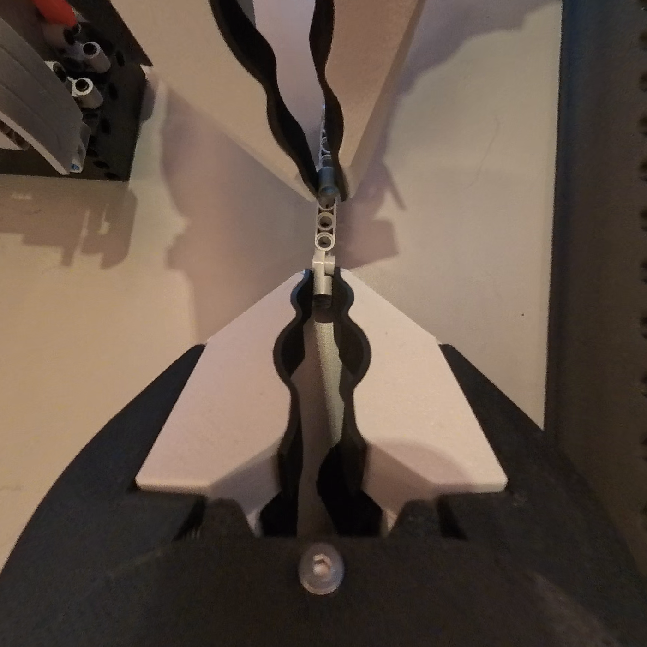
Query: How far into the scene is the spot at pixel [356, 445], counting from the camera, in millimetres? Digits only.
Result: 71
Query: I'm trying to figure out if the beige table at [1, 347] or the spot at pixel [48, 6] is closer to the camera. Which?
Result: spot at pixel [48, 6]
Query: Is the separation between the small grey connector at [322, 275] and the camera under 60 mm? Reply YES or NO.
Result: NO
